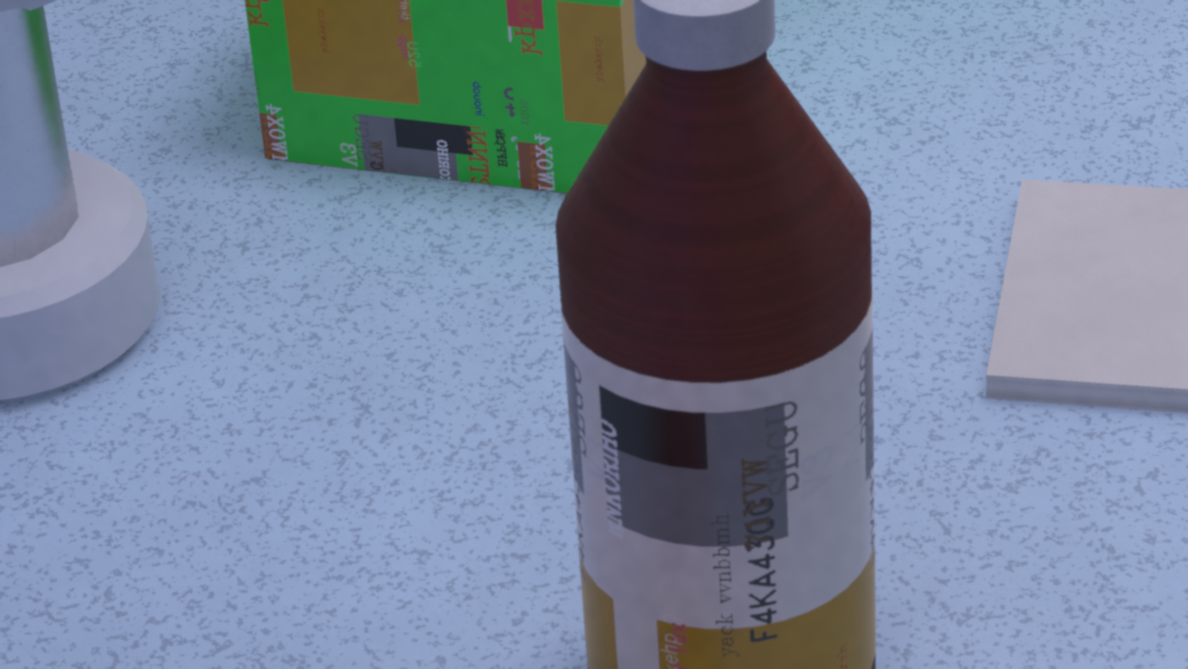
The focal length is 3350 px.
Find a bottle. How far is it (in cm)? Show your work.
Location: (720, 364)
Endpoints: (563, 336), (872, 333)
Apparent size = sqrt((872 - 563)^2 + (336 - 333)^2) = 309 px
True size ≈ 6.9 cm
Depth = focal length * true size / apparent size = 3350 * 6.9 / 309 = 74.8 cm
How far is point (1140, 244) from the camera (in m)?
0.957
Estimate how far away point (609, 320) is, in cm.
72.6
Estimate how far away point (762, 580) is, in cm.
75.6
